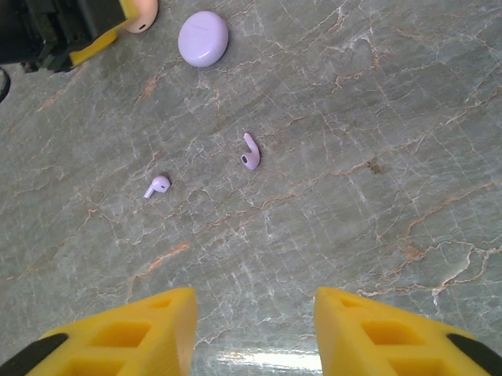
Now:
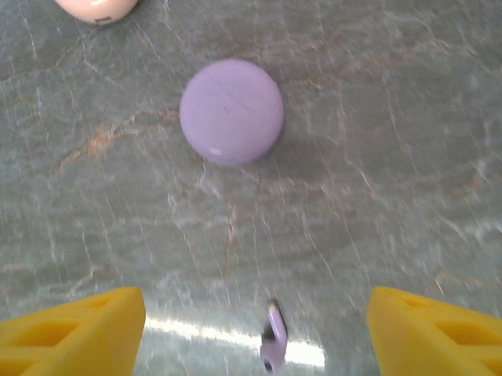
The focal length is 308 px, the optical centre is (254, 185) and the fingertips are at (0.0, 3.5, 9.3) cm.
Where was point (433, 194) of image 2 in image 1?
[318, 36]
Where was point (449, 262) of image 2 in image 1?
[339, 68]
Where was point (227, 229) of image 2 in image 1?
[216, 103]
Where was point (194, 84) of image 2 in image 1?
[182, 29]
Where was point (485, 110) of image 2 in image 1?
out of view
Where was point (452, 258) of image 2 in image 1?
[340, 66]
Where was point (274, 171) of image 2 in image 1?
[233, 62]
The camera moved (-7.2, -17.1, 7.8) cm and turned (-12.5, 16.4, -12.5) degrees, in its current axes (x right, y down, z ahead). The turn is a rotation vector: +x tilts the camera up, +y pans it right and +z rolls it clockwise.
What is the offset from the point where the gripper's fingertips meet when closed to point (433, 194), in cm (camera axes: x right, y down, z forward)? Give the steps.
In image 1: (318, 36)
Lens distortion: small
Corrected for the turn = (318, 36) rotated by (12.5, -16.4, 12.5) degrees = (273, -40)
Disparity in y = -40 - 194 = -234 px
Pixels from centre = -40 - 185 = -225 px
Depth = (focal length * move down - pixels from centre * move ahead) / disparity = (308 * (-17.1) - (-225) * 7.8) / (-234) = (-5266.8 - (-1755)) / (-234) = -3511.8 / (-234) = 15.0 cm
Right of the camera = (x - centre x) * depth / focal length = (433 - 254) * 15.0 / 308 = 8.7 cm
Down from the camera = (y - centre y) * depth / focal length = (194 - 185) * 15.0 / 308 = 0.4 cm
From the fingertips = (right, down, depth) - fingertips = (8.7, 0.4, 15.0) - (0.0, 3.5, 9.3) = (8.7, -3.1, 5.7) cm
Would closing now pinch that exact spot? no
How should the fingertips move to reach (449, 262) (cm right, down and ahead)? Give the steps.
In image 1: (339, 68)
Lens distortion: small
Corrected for the turn = (339, 68) rotated by (12.5, -16.4, 12.5) degrees = (285, 5)
Disparity in y = 5 - 262 = -257 px
Pixels from centre = 5 - 185 = -180 px
Depth = (focal length * move down - pixels from centre * move ahead) / disparity = (308 * (-17.1) - (-180) * 7.8) / (-257) = (-5266.8 - (-1404)) / (-257) = -3862.8 / (-257) = 15.0 cm
Right of the camera ~ 9.6 cm
Down from the camera ~ 3.9 cm
From the fingertips = (right, down, depth) - fingertips = (9.6, 3.9, 15.0) - (0.0, 3.5, 9.3) = (9.6, 0.4, 5.7) cm
Would closing now pinch that exact spot? no
